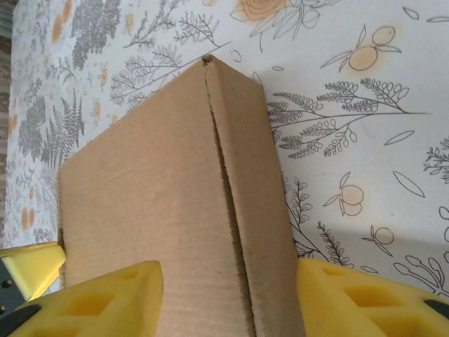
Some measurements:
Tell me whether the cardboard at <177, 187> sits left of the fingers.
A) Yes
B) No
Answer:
A
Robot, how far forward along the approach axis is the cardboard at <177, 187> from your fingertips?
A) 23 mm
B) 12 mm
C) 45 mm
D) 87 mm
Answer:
C
